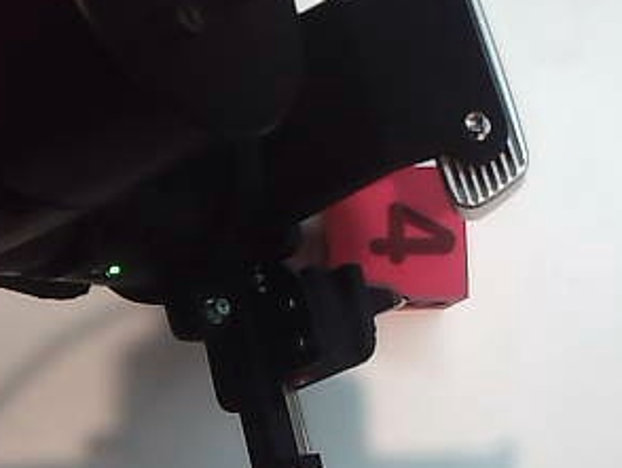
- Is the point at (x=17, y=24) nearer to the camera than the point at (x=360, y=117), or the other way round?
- the point at (x=17, y=24)
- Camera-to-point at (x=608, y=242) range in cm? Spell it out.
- forty-one centimetres
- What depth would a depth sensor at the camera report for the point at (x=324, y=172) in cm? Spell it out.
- twenty-five centimetres
